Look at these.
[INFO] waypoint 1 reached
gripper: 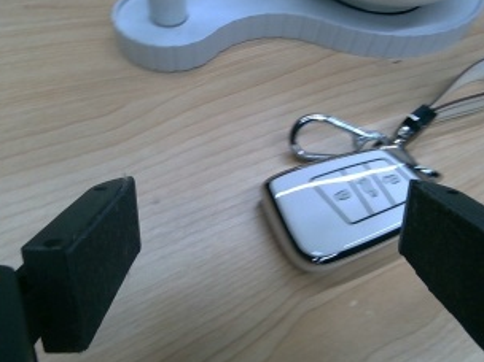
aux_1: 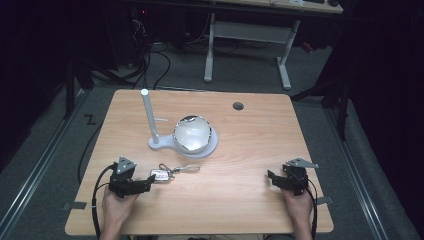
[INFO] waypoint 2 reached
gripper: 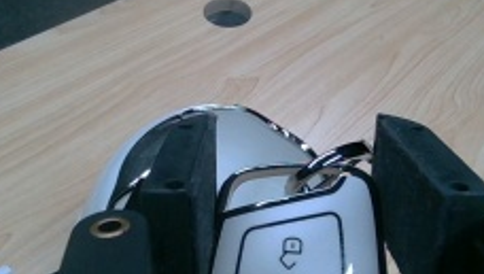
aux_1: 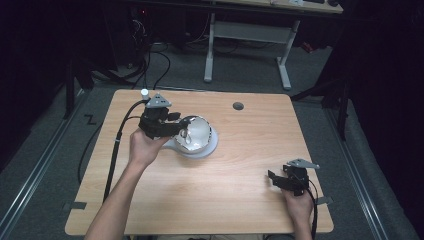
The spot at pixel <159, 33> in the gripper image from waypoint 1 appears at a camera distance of 17cm.
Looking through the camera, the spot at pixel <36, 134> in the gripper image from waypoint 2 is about 36cm away.
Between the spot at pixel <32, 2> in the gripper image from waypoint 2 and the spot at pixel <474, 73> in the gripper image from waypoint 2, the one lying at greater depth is the spot at pixel <32, 2> in the gripper image from waypoint 2.
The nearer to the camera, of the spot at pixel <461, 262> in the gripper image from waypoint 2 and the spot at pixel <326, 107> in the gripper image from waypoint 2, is the spot at pixel <461, 262> in the gripper image from waypoint 2.
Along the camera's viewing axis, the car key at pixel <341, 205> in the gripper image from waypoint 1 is 13cm out.
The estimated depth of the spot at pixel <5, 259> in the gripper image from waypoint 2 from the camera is 30cm.
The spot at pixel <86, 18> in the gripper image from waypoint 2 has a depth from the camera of 45cm.
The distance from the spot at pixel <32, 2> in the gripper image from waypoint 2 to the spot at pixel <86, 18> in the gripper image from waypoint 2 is 120cm.
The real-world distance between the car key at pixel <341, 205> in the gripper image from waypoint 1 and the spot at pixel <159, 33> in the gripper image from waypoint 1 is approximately 12cm.
